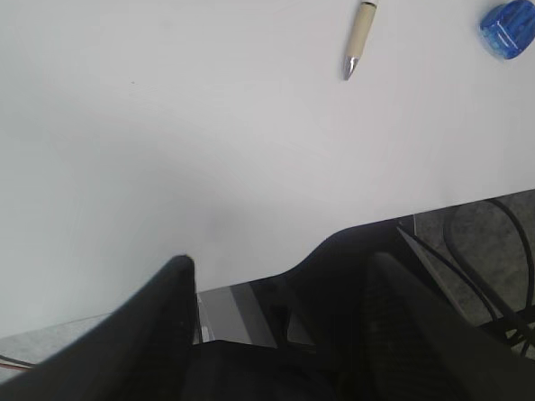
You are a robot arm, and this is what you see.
Q1. A stop to keep the blue translucent pencil sharpener located at (510,27) from being shoved away by the gripper should go on which side of the blue translucent pencil sharpener located at (510,27), right or left, in the camera's view?
A1. Right

Q2. In a left-right mirrored copy of the photo, which side of the white pen located at (364,18) is the blue translucent pencil sharpener located at (510,27) on, left or right?
A2. Left

Q3. Should a hand pushing the white pen located at (364,18) toward the gripper rest on its left side, camera's view?
A3. No

